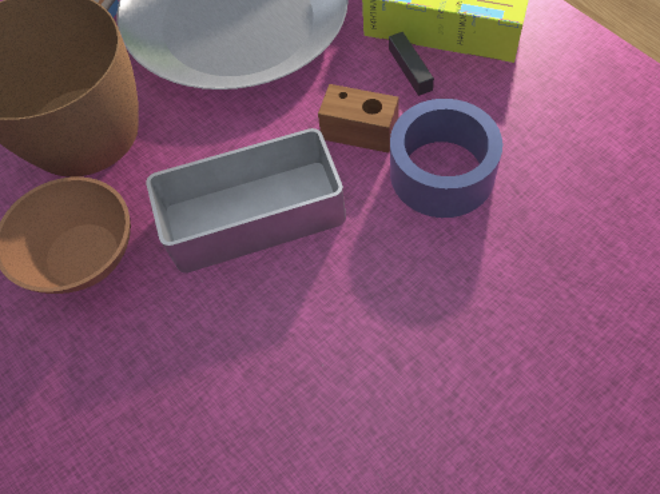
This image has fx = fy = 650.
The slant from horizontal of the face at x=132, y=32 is 34 degrees.
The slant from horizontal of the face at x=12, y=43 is 82 degrees.
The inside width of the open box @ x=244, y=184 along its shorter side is 2.8 inches.
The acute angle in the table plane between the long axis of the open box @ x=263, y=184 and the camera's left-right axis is 18 degrees.
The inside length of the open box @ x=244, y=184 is 6.0 inches.
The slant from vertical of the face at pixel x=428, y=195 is 0 degrees.
